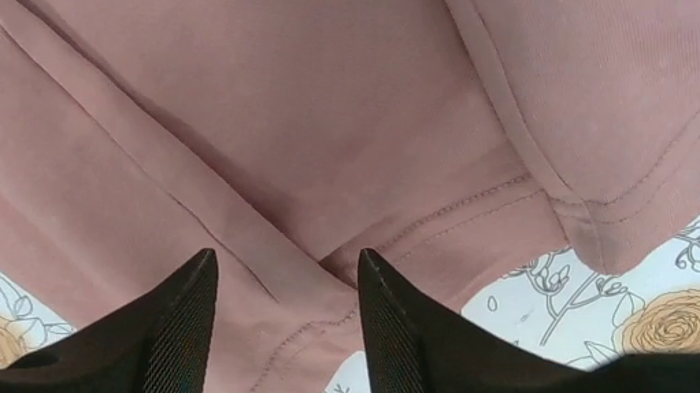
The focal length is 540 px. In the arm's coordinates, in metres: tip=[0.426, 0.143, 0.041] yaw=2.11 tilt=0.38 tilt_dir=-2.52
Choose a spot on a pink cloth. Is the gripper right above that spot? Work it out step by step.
Pink cloth: pixel (130, 63)
Where the gripper would land: (289, 213)
Error right in the image: about -0.045 m
Error up in the image: about 0.048 m
Image right, in the arm's axes = (cos(yaw), sin(yaw)) = (cos(2.11), sin(2.11)) = (-0.513, 0.858)
Image up, in the arm's axes = (-sin(yaw), cos(yaw)) = (-0.858, -0.513)
Move = error right * image right + error up * image up = -0.045 * (-0.513, 0.858) + 0.048 * (-0.858, -0.513) = (-0.018, -0.063) m
Goal = tip + move = (0.426, 0.143) + (-0.018, -0.063) = (0.408, 0.080) m
Length of the move = sqrt((-0.018)^2 + (-0.063)^2) = 0.066 m
Lined up (within 0.02 m)? 0.066 >= 0.02, so no
